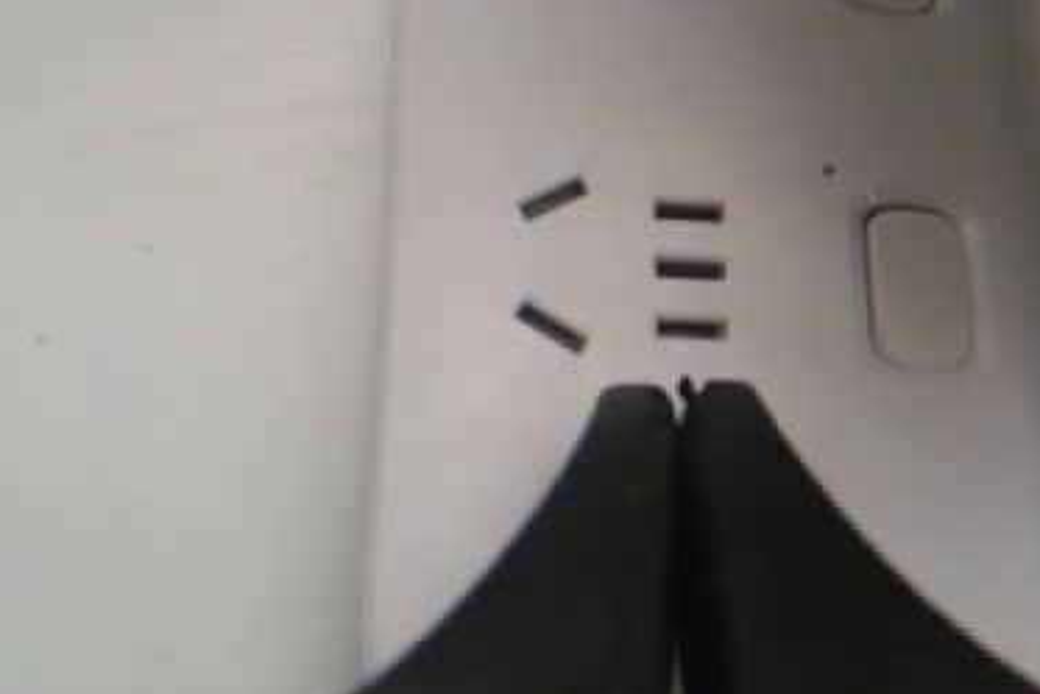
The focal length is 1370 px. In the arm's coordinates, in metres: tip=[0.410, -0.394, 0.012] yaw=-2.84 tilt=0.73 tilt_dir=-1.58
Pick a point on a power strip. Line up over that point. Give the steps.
Power strip: pixel (712, 135)
Spot straight below the gripper: (596, 563)
Offset right in the picture ≈ 0.007 m
Offset up in the picture ≈ 0.044 m
Picture right, in the arm's axes = (cos(yaw), sin(yaw)) = (cos(-2.84), sin(-2.84)) = (-0.955, -0.297)
Picture up, in the arm's axes = (-sin(yaw), cos(yaw)) = (0.297, -0.955)
Move = offset right * picture right + offset up * picture up = 0.007 * (-0.955, -0.297) + 0.044 * (0.297, -0.955) = (0.006, -0.044) m
Goal = tip + move = (0.410, -0.394) + (0.006, -0.044) = (0.416, -0.438) m
Distance to move = sqrt(0.006^2 + (-0.044)^2) = 0.044 m
Lined up before moving (within 0.02 m)? 0.044 >= 0.02, so no
